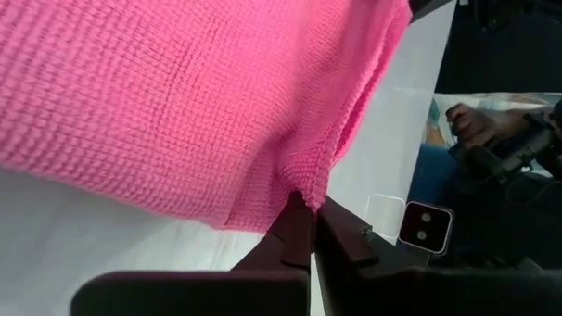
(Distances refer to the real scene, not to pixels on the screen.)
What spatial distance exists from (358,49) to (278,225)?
9.1 cm

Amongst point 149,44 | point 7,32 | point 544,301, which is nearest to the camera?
point 544,301

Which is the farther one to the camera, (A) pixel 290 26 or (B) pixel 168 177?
(A) pixel 290 26

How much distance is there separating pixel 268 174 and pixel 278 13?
0.063m

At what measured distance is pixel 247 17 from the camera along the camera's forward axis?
106 mm

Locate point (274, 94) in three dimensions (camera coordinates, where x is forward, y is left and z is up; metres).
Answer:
(0.115, 0.003, 0.025)

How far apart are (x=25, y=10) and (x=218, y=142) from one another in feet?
0.183

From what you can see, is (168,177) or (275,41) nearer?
(168,177)

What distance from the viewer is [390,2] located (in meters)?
0.131

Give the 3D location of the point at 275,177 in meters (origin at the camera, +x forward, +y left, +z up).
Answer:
(0.112, 0.002, -0.007)

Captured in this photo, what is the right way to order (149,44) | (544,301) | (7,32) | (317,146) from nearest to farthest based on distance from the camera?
(544,301) < (7,32) < (149,44) < (317,146)

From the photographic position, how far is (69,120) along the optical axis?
0.226ft

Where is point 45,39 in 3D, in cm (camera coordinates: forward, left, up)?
(6.4, 5.1, 2.6)

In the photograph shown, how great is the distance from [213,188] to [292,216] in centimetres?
3.3

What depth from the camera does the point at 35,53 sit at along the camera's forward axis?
63mm

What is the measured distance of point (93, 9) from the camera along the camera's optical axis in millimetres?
70

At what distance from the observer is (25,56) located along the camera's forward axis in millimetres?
62

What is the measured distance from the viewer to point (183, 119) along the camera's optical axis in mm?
90

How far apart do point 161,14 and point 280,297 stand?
81 mm

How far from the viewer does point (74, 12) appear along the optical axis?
68 mm

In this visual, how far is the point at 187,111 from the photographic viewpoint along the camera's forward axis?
91 mm

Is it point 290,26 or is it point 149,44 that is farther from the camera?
point 290,26

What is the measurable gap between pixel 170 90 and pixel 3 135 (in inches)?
1.53
